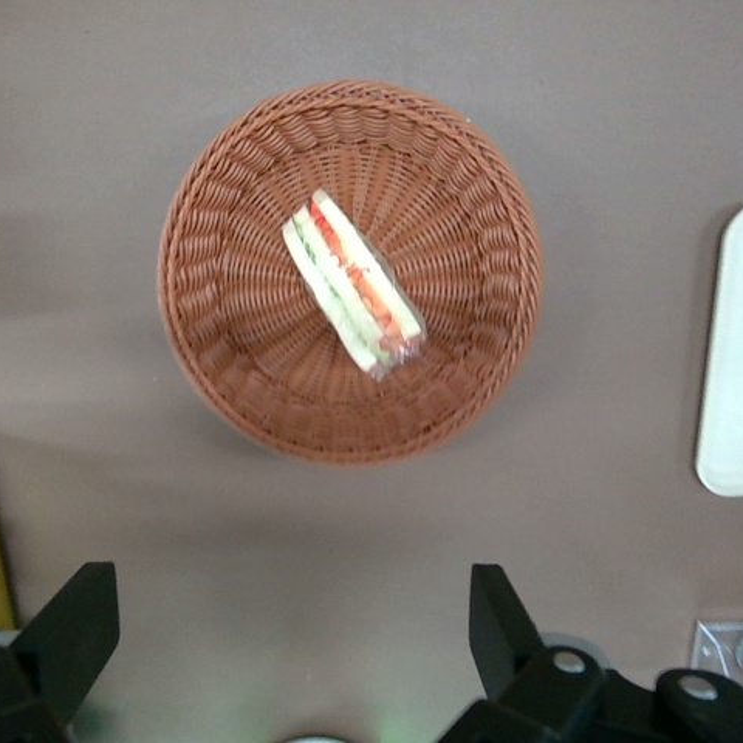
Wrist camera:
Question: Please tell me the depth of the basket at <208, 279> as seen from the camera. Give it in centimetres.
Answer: about 49.2 centimetres

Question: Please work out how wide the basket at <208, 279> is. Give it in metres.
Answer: about 0.289 metres

